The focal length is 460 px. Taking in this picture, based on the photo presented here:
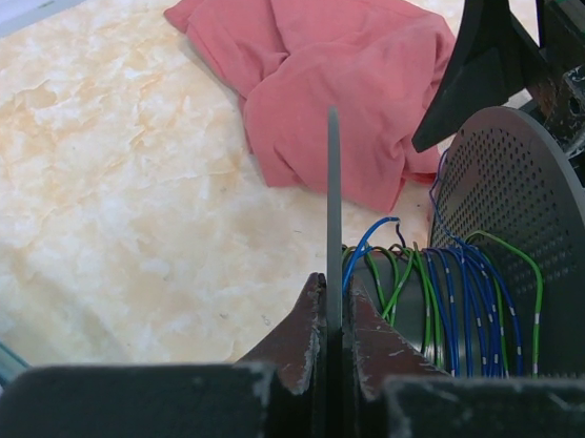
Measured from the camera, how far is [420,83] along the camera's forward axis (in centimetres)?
46.4

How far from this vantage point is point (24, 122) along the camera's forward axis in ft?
1.51

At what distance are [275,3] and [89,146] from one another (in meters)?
0.26

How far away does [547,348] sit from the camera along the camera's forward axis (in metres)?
0.13

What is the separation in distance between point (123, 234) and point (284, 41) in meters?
0.26

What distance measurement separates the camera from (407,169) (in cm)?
43.7

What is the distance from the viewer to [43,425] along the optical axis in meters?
0.03

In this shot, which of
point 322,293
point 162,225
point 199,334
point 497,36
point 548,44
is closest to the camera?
point 322,293

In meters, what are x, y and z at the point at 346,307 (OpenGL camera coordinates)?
(0.014, -0.022, -0.113)

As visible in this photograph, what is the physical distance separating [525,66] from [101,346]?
38.6cm

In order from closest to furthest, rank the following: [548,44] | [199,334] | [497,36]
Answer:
[548,44] → [497,36] → [199,334]

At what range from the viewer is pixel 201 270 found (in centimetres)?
43.0

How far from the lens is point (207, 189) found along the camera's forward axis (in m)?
0.46

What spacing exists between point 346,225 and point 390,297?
300 millimetres

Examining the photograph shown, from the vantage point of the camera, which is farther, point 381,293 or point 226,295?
point 226,295

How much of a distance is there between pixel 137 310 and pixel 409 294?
313 millimetres

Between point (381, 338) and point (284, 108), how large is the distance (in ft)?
1.20

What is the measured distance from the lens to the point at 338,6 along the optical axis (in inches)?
21.32

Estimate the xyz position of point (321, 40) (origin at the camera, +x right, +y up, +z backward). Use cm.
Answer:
(3.4, 20.1, -51.3)

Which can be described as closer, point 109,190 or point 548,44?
point 548,44

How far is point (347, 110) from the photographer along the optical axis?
430mm

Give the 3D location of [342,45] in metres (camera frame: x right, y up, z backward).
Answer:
(0.055, 0.189, -0.494)

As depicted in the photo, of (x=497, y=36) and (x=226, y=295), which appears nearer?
(x=497, y=36)
